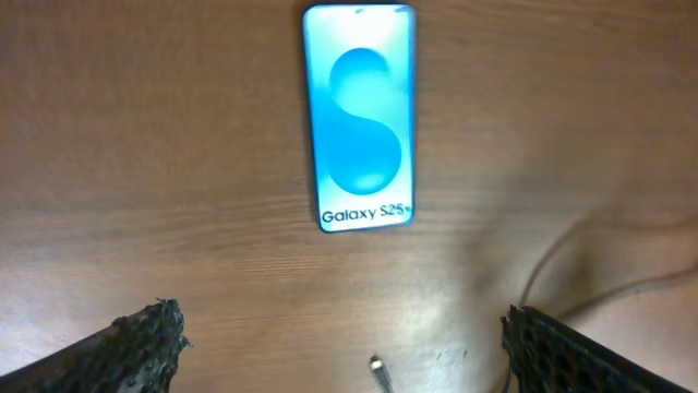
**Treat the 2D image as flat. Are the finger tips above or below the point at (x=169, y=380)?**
above

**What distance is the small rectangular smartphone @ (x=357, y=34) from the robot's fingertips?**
20.2 cm

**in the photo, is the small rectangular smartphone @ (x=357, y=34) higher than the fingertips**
yes

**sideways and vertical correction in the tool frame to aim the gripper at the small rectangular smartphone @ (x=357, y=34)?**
0.6 cm right; 6.6 cm up

